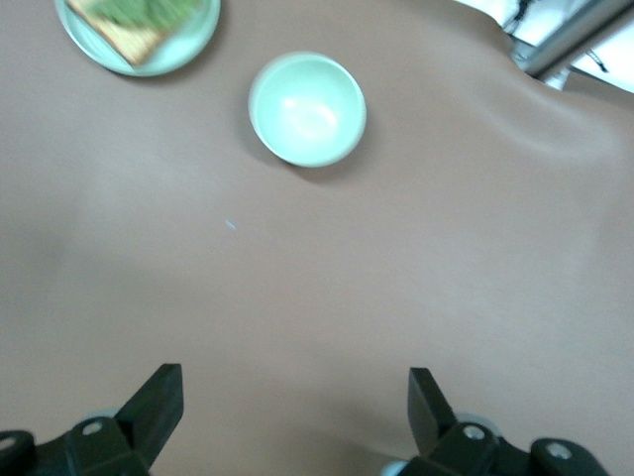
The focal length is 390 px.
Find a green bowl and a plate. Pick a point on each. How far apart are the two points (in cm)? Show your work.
Green bowl: at (307, 104), depth ≈ 49.9 cm
Plate: at (188, 42), depth ≈ 50.0 cm
Gap across the image ≈ 17.7 cm
Depth gap = 50.0 - 49.9 = 0.1 cm
Straight-line distance = √(gap across the image² + depth gap²) = √(17.7² + 0.1²) = 17.7 cm
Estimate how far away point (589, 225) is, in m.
0.526
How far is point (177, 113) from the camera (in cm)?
50.2
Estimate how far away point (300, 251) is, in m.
0.504
